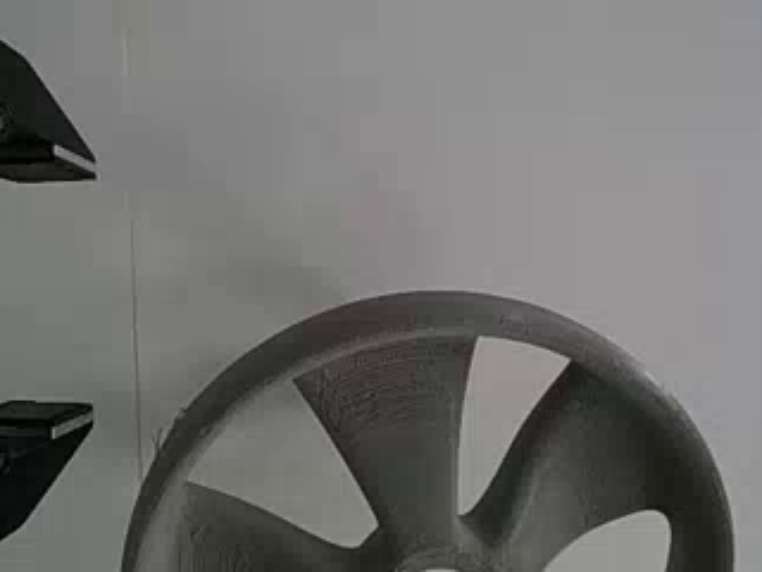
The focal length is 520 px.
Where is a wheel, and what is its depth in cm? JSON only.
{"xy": [608, 458], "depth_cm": 26.0}
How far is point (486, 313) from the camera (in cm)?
22.5
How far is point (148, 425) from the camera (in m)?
0.441
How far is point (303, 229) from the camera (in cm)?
41.2
